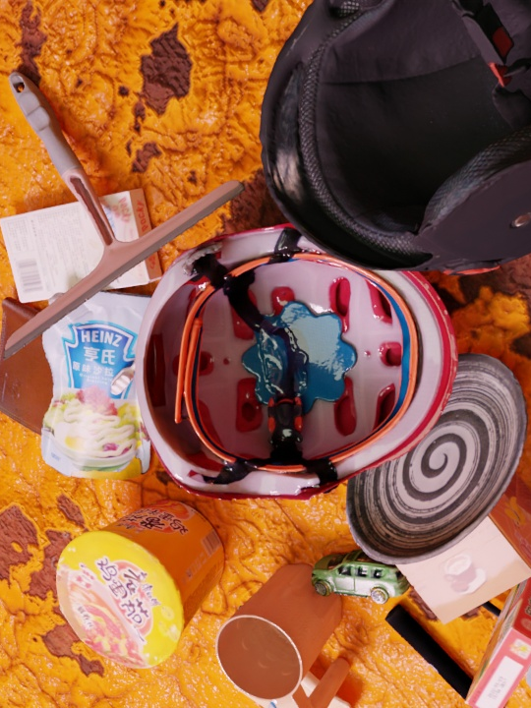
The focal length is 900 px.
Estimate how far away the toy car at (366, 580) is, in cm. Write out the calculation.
Edge pixels: (311, 572), (409, 585)
Real size: about 8.8 cm
Size in the image = sqrt((409 - 311)^2 + (585 - 572)^2) = 99 px
Depth = focal length * real size / size in the image = 900 * 8.8 / 99 = 80.0 cm
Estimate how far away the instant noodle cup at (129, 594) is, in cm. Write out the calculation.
Edge pixels: (55, 571), (221, 571)
Real size: about 15.9 cm
Size in the image = 221 - 55 = 166 px
Depth = focal length * real size / size in the image = 900 * 15.9 / 166 = 86.2 cm
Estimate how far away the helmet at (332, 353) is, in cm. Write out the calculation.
Edge pixels: (136, 361), (456, 361)
Real size: about 25.7 cm
Size in the image = 456 - 136 = 320 px
Depth = focal length * real size / size in the image = 900 * 25.7 / 320 = 72.3 cm
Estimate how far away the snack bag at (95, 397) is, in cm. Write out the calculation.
Edge pixels: (101, 292), (100, 479)
Real size: about 17.9 cm
Size in the image = sqrt((101 - 100)^2 + (479 - 292)^2) = 187 px
Depth = focal length * real size / size in the image = 900 * 17.9 / 187 = 86.1 cm
